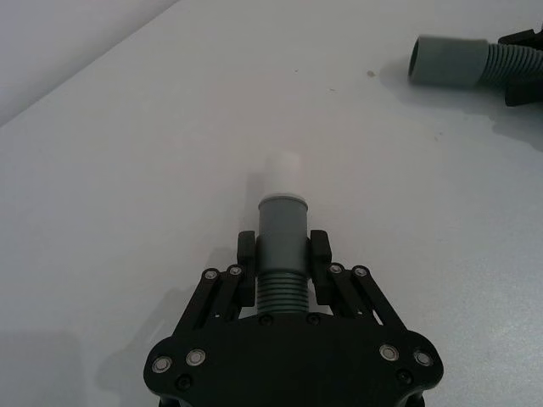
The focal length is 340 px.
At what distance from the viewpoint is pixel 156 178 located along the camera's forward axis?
160mm

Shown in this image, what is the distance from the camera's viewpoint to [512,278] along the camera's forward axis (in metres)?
0.154

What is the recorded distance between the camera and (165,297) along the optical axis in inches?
5.34

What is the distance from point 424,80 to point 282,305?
0.540 ft

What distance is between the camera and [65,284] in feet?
0.441

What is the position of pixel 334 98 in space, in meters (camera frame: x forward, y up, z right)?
(0.197, 0.063, 0.038)

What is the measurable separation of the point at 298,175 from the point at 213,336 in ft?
0.293

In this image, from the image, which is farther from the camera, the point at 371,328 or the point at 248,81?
the point at 248,81

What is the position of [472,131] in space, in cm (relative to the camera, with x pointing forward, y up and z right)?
(19.7, 4.3, 12.0)

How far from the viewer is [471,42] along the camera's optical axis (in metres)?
0.195

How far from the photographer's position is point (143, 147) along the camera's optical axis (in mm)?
168

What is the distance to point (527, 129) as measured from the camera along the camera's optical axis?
20.4 cm

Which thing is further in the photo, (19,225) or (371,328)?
(19,225)

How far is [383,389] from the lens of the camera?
0.088 meters

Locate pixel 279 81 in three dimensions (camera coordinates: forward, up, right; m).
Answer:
(0.198, 0.073, 0.005)

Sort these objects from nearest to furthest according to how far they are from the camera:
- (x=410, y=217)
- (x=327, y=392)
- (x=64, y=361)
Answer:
(x=327, y=392) → (x=64, y=361) → (x=410, y=217)

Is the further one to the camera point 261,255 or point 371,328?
point 261,255

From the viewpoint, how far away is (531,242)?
16.4 centimetres

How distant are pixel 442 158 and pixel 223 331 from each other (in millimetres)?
151

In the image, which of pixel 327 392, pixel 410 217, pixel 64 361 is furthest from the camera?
pixel 410 217

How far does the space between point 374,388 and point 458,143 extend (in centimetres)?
15.5

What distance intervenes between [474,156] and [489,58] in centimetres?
6.1

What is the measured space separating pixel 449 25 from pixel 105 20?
24.3 cm
